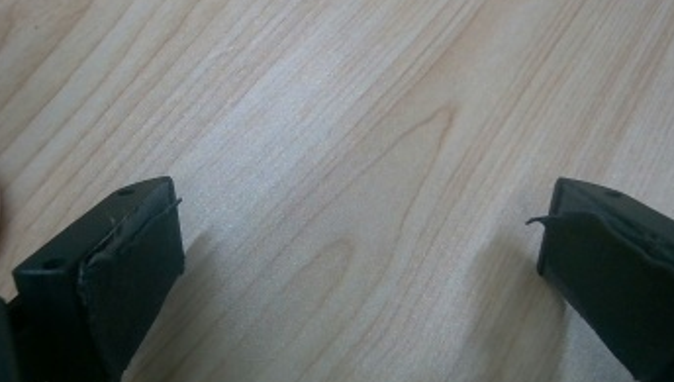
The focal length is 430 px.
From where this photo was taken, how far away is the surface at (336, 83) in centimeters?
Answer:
Somewhere near 12.3 cm.
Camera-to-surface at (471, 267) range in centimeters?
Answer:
Depth: 10.0 cm.
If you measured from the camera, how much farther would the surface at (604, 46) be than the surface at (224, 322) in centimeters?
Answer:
Roughly 3.9 cm.
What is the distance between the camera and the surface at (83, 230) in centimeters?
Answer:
Somewhere near 6.8 cm.
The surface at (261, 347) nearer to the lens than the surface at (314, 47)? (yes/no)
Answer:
yes
